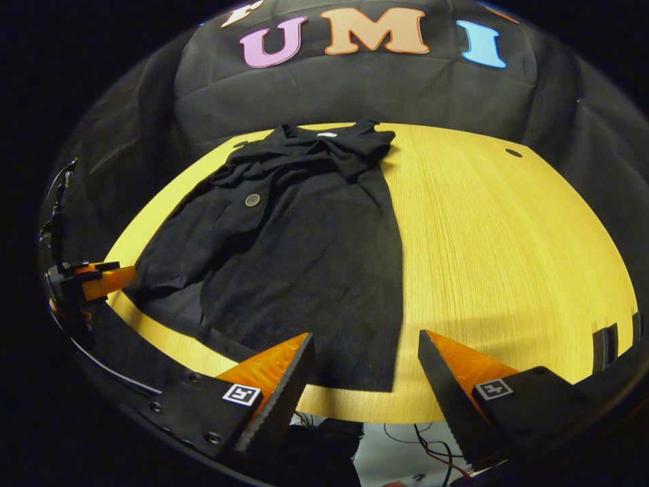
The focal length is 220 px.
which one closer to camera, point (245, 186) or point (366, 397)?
point (366, 397)

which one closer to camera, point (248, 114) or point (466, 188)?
point (466, 188)

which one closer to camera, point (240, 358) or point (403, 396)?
point (403, 396)

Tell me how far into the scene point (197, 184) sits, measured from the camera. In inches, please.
14.2

